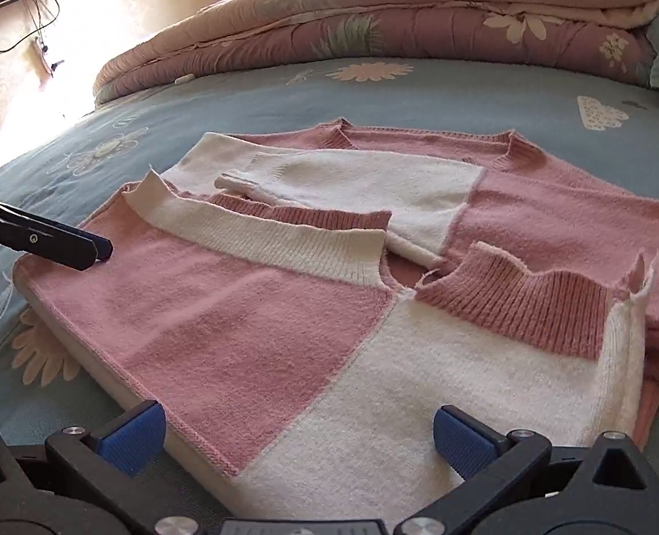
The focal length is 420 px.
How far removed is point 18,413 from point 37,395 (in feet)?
0.053

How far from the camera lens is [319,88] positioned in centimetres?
56.7

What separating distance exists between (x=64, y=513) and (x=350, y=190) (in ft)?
0.872

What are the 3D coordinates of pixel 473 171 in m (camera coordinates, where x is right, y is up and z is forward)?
(0.104, 0.070, 0.284)

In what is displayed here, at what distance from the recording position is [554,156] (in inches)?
12.43

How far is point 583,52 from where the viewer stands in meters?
0.564

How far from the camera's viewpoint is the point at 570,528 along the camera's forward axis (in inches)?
1.92

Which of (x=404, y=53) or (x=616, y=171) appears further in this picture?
(x=404, y=53)

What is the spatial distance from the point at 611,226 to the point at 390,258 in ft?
0.499

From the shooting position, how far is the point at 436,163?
11.83 inches

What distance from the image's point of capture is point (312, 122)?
0.447 meters

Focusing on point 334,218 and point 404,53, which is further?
point 404,53

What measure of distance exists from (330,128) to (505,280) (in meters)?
0.257

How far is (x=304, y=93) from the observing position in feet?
1.798

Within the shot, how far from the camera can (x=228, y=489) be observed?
12.4cm

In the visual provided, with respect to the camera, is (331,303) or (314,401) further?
(331,303)

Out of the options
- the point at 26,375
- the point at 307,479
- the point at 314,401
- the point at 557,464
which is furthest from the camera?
the point at 26,375

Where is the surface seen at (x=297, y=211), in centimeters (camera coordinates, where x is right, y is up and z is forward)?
(-1.8, 3.3, 24.1)

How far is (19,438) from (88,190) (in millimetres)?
319

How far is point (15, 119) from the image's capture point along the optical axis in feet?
4.567

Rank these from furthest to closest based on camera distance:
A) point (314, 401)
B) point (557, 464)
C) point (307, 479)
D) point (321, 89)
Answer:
point (321, 89) → point (314, 401) → point (307, 479) → point (557, 464)

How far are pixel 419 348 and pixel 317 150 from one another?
0.227 m

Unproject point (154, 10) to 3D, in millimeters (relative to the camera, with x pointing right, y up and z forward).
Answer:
(-954, 1499, 1910)
